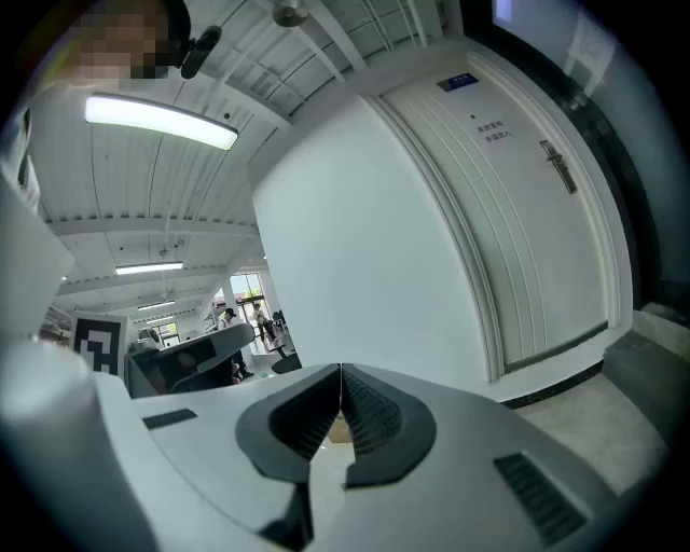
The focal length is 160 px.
Operator: what depth is point (392, 243) at
Use inches. No need to be exact. Say it as you would aloud.
Robot: thirty-eight inches
Operator: Please determine whether point (415, 142) is closer to the camera than point (286, 140). Reply YES or NO.
Robot: YES
Operator: If I'm looking through this camera, how far away is point (231, 199), in inches? No need to be exact. Say it as you would aloud.
Robot: eighty-two inches
Operator: what depth is point (383, 160) at
Use inches. No need to be exact. Say it as you would aloud.
Robot: thirty-six inches
Operator: How far is point (392, 243) away from point (441, 369), in inches? No need to be exact. Say it as you would aloud.
Robot: thirty-four inches
Operator: Point (231, 199) from point (383, 160), distance, in inches? No need to be exact. Say it as you would aloud.
Robot: ninety-three inches
